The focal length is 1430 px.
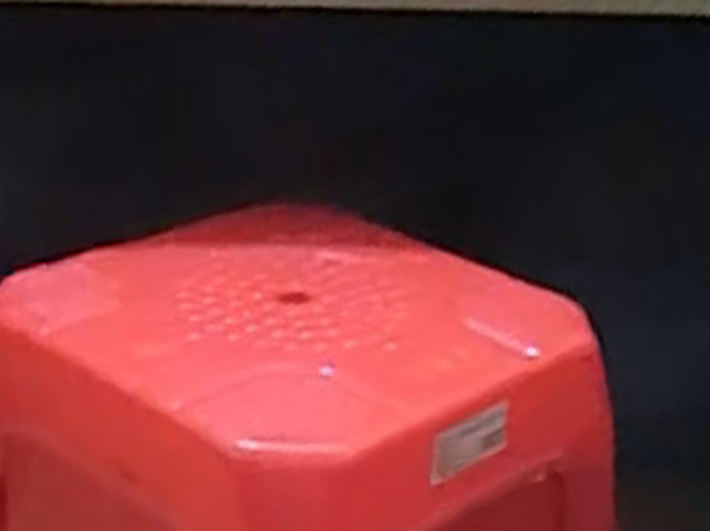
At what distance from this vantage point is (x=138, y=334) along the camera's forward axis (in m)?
0.768

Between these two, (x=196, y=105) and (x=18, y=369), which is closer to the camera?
(x=18, y=369)

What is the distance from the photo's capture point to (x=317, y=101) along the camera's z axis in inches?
38.03

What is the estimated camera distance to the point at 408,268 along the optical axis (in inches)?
33.82

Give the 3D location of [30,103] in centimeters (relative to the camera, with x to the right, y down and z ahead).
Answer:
(-21.6, -10.8, 94.5)

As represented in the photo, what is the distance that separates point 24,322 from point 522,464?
28.2cm

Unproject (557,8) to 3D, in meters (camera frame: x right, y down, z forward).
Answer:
(0.126, -0.161, 0.910)

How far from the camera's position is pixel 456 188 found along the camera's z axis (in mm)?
1097

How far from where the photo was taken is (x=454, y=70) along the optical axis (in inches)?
37.35

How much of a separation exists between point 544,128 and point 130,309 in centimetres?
38.2

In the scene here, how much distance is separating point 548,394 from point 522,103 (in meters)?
0.296

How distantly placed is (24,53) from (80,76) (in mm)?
41

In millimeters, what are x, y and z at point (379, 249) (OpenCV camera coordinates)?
(15, -10, 895)

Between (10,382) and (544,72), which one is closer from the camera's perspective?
(10,382)

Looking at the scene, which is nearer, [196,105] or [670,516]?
[196,105]

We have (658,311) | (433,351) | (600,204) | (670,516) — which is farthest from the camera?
(670,516)

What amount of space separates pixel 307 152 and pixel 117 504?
35.3cm

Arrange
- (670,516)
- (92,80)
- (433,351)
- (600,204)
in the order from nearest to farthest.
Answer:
1. (433,351)
2. (92,80)
3. (600,204)
4. (670,516)

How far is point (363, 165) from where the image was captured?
1.047 metres

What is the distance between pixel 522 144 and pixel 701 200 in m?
0.190

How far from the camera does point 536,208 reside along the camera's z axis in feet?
3.744

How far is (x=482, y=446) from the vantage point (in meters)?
0.745

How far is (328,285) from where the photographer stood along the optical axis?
829 mm
